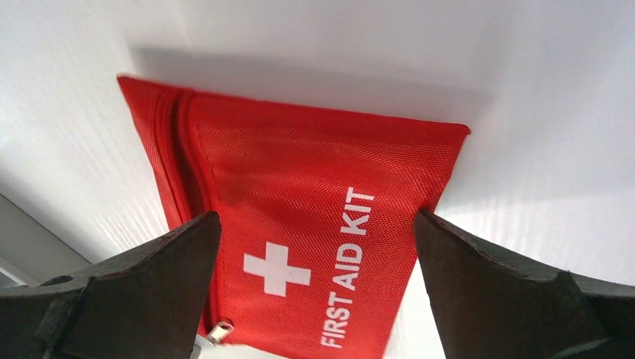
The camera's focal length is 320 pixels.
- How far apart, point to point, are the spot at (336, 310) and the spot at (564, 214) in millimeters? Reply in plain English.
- Around 122 mm.
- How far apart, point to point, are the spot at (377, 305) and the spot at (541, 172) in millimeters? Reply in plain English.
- Around 104 mm.
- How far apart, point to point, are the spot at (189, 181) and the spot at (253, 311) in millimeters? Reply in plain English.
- Around 94 mm.
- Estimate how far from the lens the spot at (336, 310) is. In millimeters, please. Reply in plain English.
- Looks like 183 mm.
